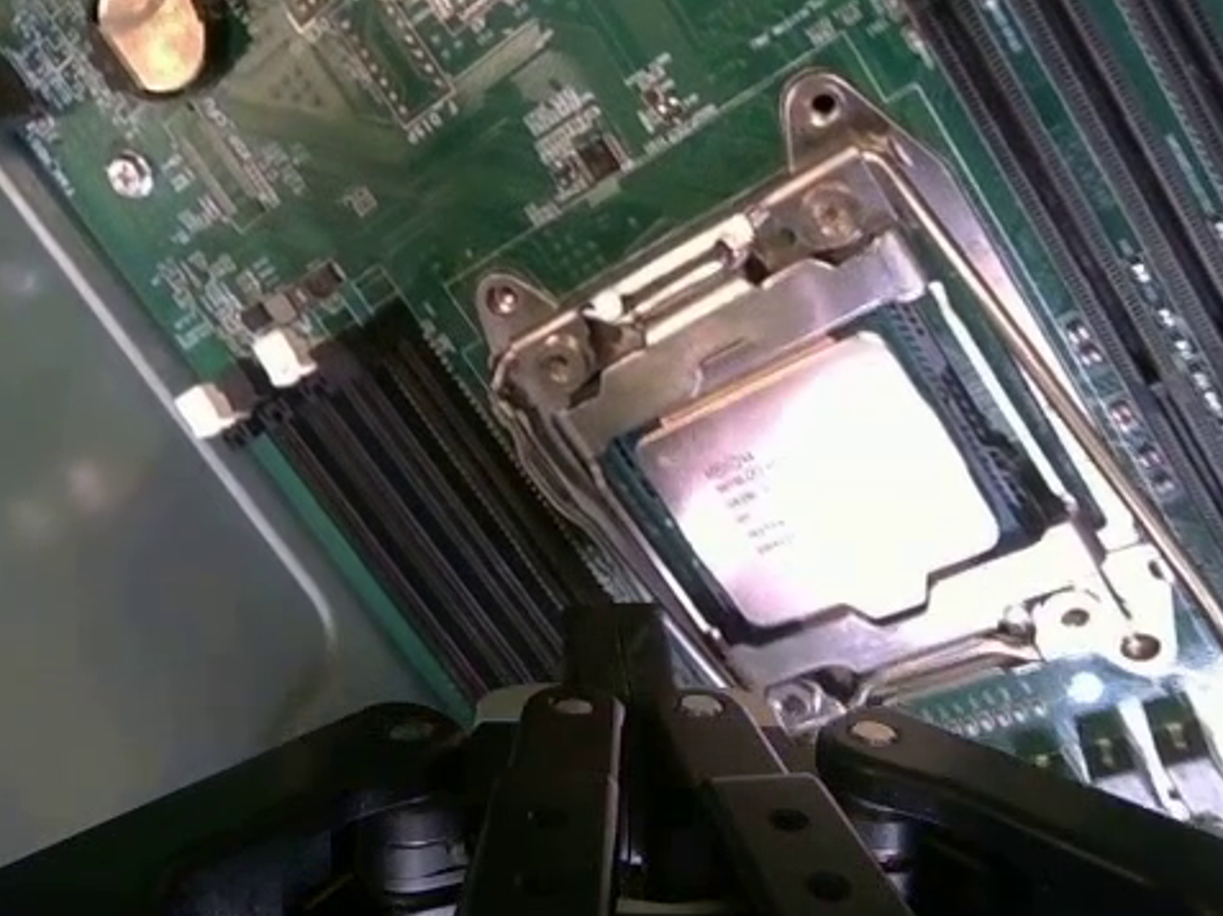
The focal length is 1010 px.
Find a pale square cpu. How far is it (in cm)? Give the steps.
Position in the image: (816, 486)
Edges: (703, 563), (946, 431)
Apparent size = √((946 - 703)² + (563 - 431)²) = 277 px
Real size ≈ 4.2 cm
Distance = focal length · real size / apparent size = 1010 · 4.2 / 277 = 15.3 cm
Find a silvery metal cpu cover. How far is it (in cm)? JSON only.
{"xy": [593, 345], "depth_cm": 15.4}
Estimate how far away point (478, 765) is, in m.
0.105
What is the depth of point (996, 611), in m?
0.148
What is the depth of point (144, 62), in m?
0.160
